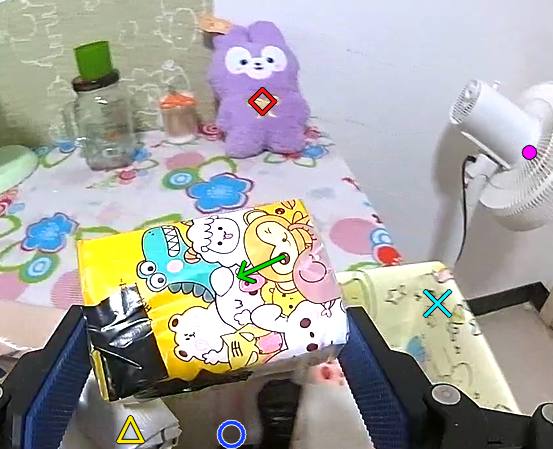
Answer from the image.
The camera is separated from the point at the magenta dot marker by 59 centimetres.
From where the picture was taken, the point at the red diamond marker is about 55 centimetres away.
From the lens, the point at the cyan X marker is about 24 centimetres away.
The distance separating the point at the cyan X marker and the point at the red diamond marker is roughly 40 centimetres.
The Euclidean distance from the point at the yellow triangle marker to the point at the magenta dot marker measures 71 centimetres.
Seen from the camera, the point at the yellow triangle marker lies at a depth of 11 centimetres.
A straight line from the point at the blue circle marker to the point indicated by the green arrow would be 15 centimetres long.
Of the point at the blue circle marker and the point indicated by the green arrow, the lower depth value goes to the point indicated by the green arrow.
